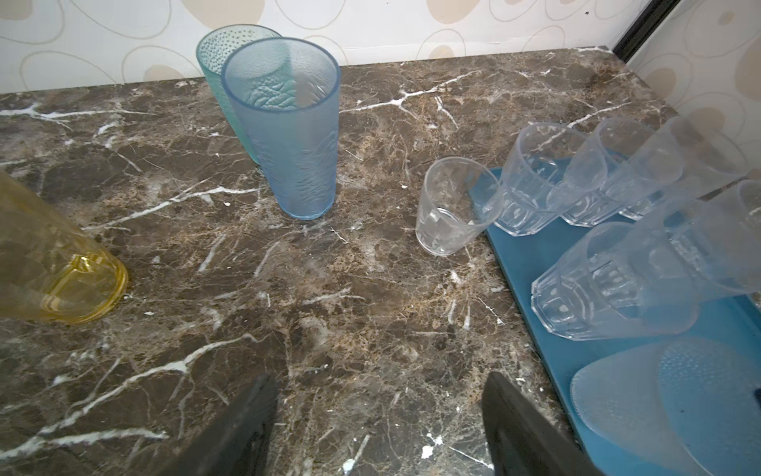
> Figure out if the end effector must move up or down in its own image frame to point at the blue tumbler at (x=281, y=76).
up
> How far apart are the jaw tips and the blue tray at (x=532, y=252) (centimetres)?
27.9cm
> left or right of the jaws: the teal tumbler at (x=215, y=47)
left
> In the left-right direction, how far is the blue tumbler at (x=281, y=76) from the fingers (centimetres)?
left by 8.4cm
> gripper pushed 50cm where it points... still short of the teal tumbler at (x=215, y=47)? (yes/no)
no
